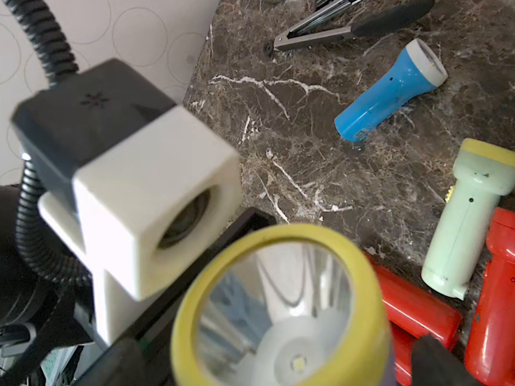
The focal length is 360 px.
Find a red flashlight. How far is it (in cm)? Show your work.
Pixel: (419, 312)
Opposite edges: (400, 327), (424, 289)
Apparent size = √((424 − 400)² + (327 − 289)²) = 45 px
Actual size ≈ 3.7 cm
Distance = focal length × actual size ÷ apparent size = 360 × 3.7 ÷ 45 = 29.6 cm
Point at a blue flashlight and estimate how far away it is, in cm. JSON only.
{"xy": [415, 74], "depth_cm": 33.6}
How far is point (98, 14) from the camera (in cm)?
64.1
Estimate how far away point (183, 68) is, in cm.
77.0
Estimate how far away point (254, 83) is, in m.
0.573
